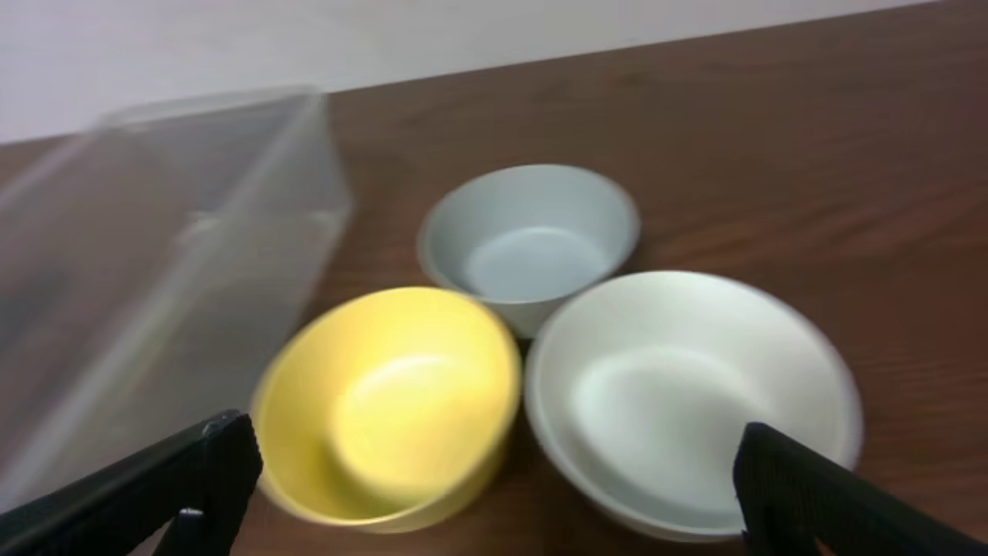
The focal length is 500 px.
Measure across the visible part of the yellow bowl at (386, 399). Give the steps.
Actual span ≈ 12.0 cm
Edges: (252, 410), (516, 410)
Apparent span = 516 − 252 = 264 px
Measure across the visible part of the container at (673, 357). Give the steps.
Actual span ≈ 11.9 cm
Edges: (564, 473), (810, 322)
Apparent span = √((810 − 564)² + (473 − 322)²) = 289 px
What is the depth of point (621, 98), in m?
0.466
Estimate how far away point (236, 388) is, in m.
0.274
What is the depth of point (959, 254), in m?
0.276
